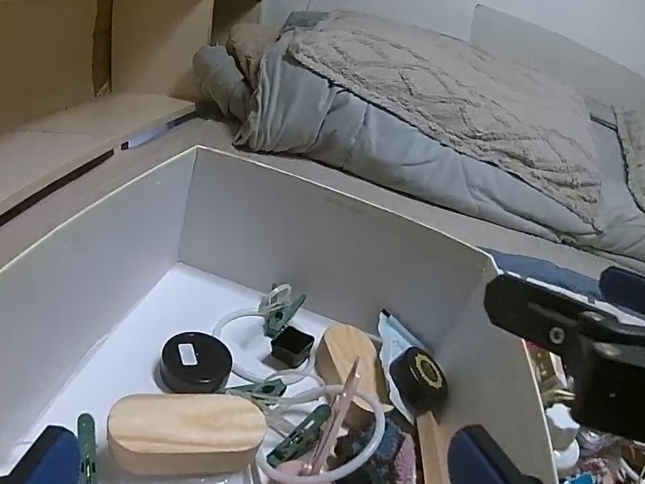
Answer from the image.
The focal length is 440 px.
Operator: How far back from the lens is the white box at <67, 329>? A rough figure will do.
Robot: About 25 cm.
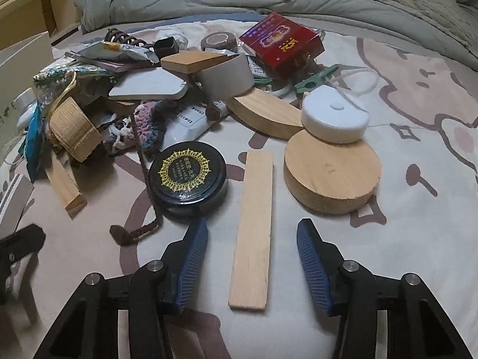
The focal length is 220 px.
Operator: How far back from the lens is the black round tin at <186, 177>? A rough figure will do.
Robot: About 12 cm.
